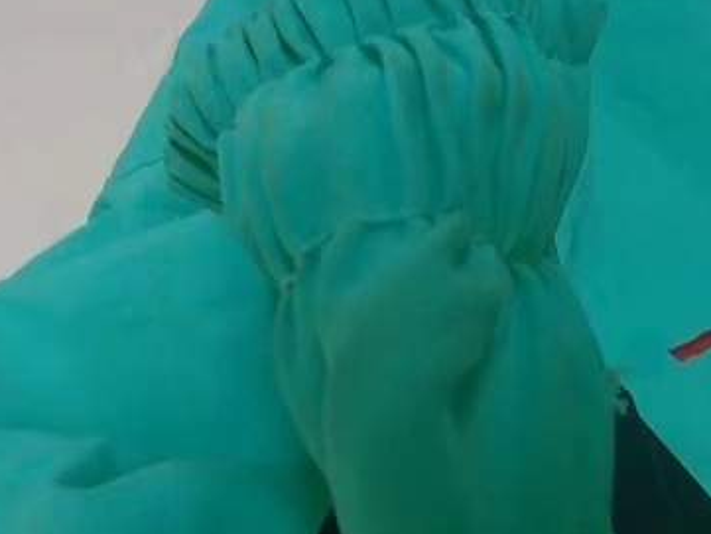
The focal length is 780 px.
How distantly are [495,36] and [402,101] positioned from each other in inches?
0.49

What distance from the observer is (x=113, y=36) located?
10.54 inches

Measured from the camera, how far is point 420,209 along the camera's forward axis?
6.6cm

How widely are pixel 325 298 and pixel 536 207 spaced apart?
0.022 m

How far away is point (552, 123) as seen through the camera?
73 millimetres

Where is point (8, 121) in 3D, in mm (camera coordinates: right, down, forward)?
(-109, -46, 257)

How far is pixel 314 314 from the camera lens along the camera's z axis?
2.54 inches

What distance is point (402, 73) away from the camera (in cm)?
6.9

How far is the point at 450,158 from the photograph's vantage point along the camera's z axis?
0.222 ft

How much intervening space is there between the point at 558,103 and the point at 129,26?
22.5 cm

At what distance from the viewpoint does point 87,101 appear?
0.253m

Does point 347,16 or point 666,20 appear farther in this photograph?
point 666,20

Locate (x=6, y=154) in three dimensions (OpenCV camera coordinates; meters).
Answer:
(-0.106, -0.034, 0.249)

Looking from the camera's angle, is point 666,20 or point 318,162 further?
point 666,20

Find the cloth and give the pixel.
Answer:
(432, 316)

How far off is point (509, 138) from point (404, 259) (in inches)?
0.64

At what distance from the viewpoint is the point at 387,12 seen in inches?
2.92
